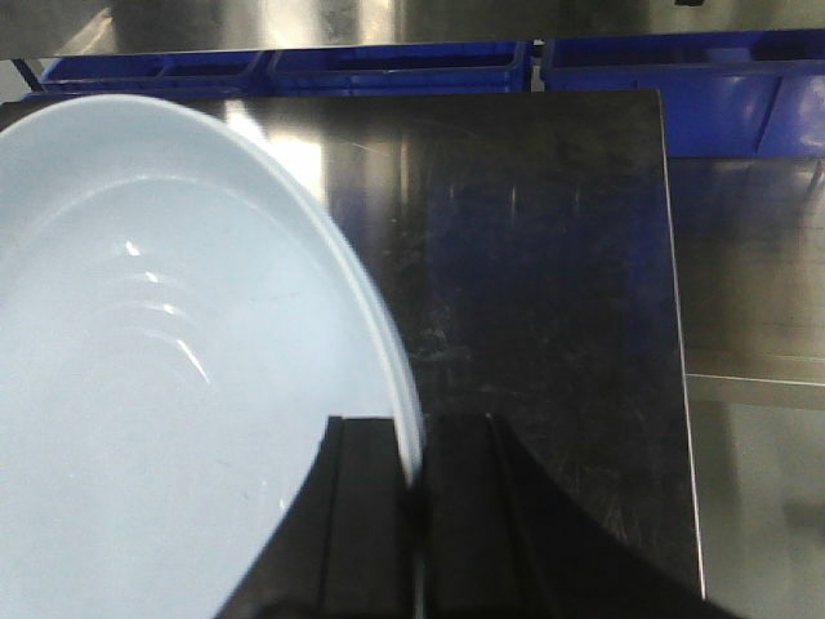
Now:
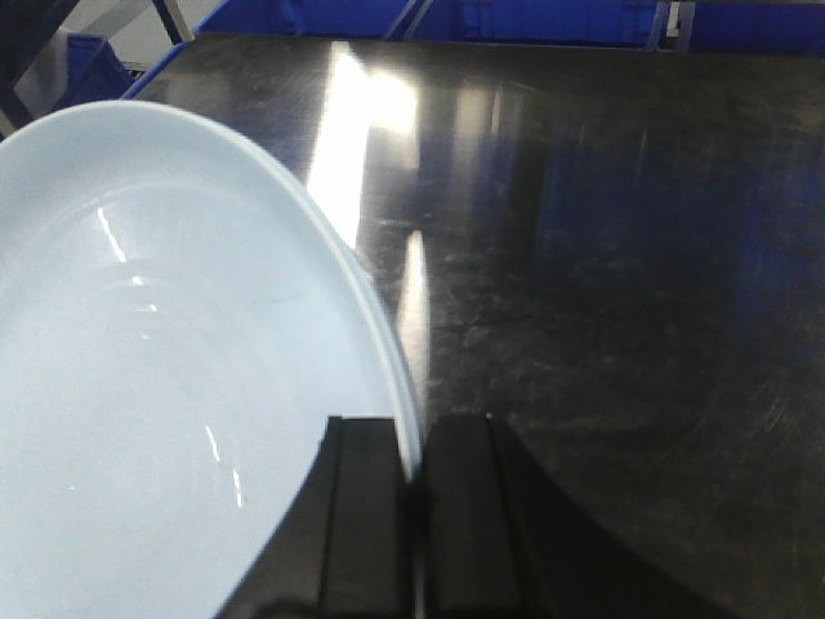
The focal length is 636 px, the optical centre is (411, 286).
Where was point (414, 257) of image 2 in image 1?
hidden
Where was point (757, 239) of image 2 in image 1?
[600, 280]
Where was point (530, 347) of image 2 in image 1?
hidden
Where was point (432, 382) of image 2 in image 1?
hidden
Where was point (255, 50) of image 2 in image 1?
hidden
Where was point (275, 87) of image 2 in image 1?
hidden
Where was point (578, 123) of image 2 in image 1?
[427, 176]
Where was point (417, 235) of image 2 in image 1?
hidden
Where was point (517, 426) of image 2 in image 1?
hidden
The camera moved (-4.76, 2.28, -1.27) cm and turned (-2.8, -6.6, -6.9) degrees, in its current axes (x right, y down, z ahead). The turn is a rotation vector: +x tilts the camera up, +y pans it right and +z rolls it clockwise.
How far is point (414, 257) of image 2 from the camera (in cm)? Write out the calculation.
In image 1: hidden, so can't triangulate
Depth ≈ 42.2 cm
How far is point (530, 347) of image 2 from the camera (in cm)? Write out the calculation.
In image 1: hidden, so can't triangulate
Depth ≈ 35.7 cm
